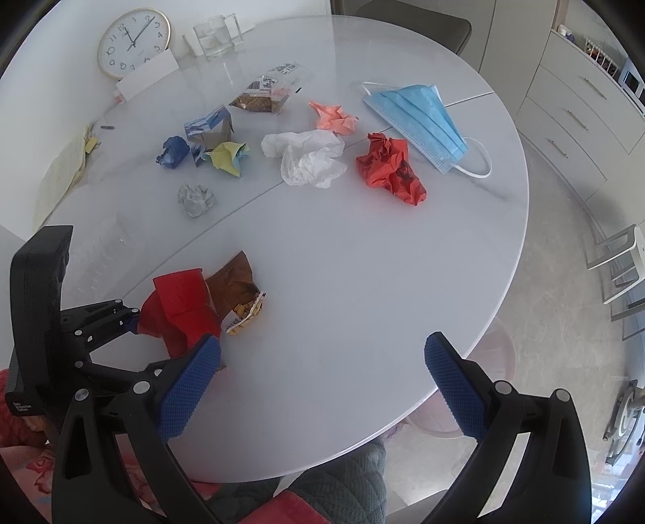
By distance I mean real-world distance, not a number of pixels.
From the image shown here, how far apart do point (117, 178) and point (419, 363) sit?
498 millimetres

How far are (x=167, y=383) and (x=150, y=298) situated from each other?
13.5 centimetres

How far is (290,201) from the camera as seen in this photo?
0.770ft

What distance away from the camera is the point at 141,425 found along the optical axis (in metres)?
0.043

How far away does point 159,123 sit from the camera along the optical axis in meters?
0.338

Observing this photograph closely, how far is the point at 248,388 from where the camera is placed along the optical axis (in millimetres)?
178

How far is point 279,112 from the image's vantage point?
0.892 feet

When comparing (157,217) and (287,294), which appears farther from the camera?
(157,217)

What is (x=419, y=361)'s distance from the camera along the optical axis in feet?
0.571

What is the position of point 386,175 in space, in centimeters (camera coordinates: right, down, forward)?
(5.6, -8.0, 20.4)

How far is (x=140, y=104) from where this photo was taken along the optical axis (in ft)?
1.335

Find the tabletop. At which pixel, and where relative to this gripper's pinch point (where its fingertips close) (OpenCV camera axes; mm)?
(363,282), offset (32, -23, 71)

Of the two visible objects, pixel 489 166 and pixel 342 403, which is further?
pixel 489 166

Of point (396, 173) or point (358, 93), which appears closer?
point (396, 173)

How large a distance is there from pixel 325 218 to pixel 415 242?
0.084 m

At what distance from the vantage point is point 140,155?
12.14 inches

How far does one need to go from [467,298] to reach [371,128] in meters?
0.218

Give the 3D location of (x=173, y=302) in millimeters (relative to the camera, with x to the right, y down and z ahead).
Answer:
(-117, 28, 169)
